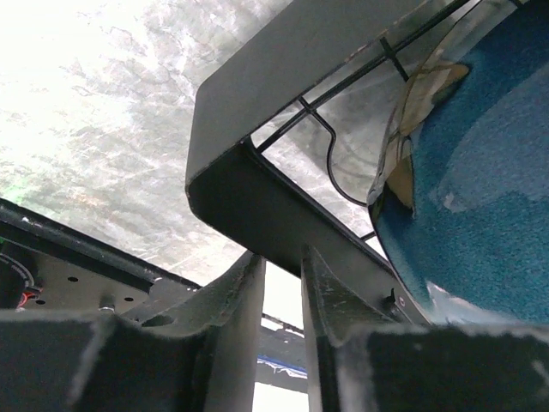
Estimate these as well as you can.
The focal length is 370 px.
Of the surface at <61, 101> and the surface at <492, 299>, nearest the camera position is the surface at <492, 299>.
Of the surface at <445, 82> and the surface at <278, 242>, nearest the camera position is the surface at <445, 82>.
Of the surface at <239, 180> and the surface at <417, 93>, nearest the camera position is the surface at <417, 93>.
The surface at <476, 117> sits 8.9 centimeters from the camera.
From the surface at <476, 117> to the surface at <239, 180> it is 8.0 centimeters.
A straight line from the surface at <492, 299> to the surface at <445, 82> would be 5.9 centimeters long.
